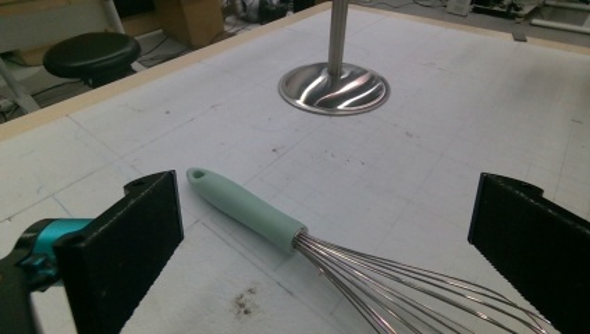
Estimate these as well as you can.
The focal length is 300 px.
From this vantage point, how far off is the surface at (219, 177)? Maybe 25.3 cm.
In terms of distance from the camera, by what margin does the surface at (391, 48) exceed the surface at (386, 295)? 31.9 cm.
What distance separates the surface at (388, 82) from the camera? I'd estimate 41.7 cm.
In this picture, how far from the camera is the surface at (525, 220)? Somewhere near 7.2 cm.
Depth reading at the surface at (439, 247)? It's about 22.3 cm away.
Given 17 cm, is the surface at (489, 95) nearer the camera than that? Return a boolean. False
